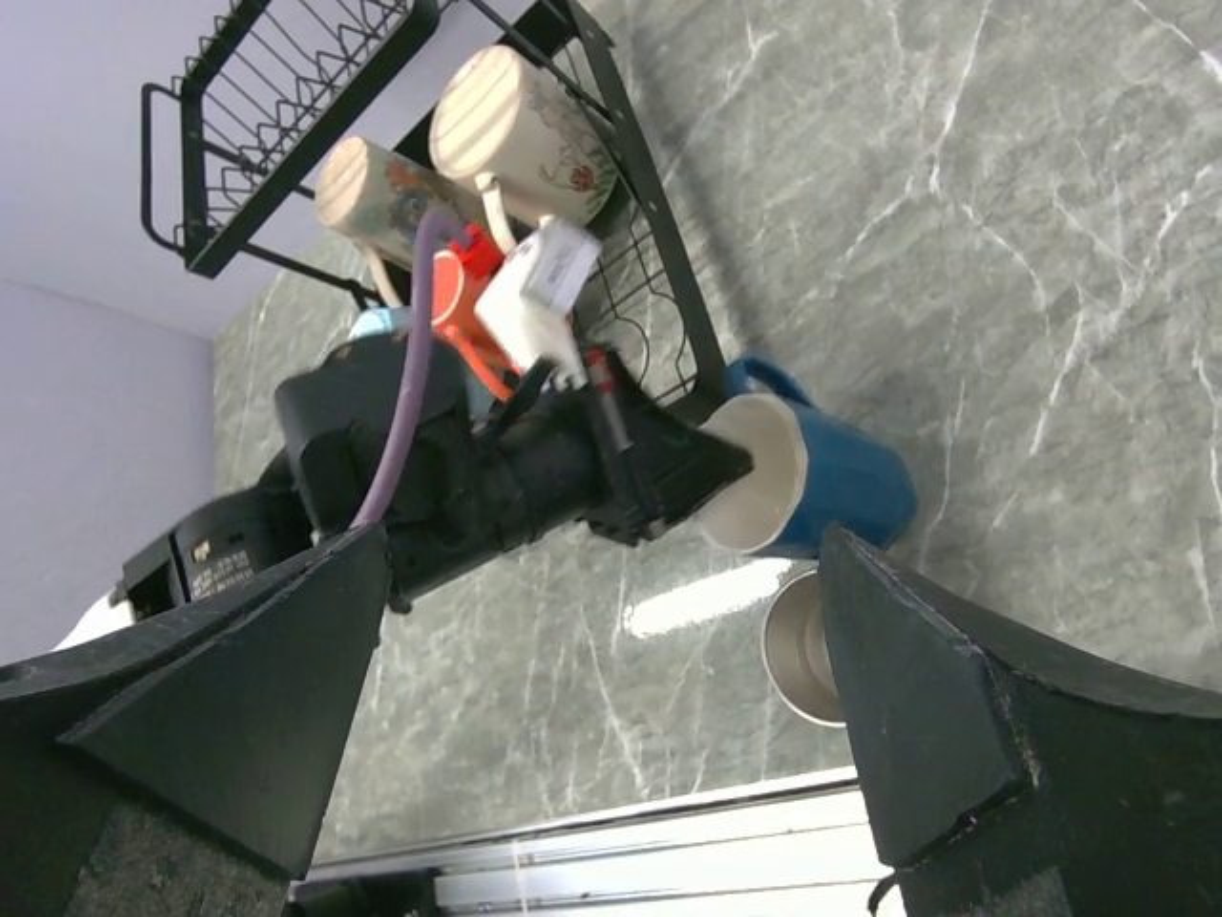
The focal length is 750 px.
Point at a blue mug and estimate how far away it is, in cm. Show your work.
Location: (821, 472)
Endpoints: (742, 550), (836, 421)
Apparent size = √((836 - 742)² + (550 - 421)²) = 160 px
Real size ≈ 8.3 cm
Distance from the camera = focal length · real size / apparent size = 750 · 8.3 / 160 = 38.9 cm
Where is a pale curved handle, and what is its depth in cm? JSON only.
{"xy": [489, 186], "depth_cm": 53.6}
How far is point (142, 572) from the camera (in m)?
0.296
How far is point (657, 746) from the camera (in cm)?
51.7
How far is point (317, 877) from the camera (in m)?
0.720
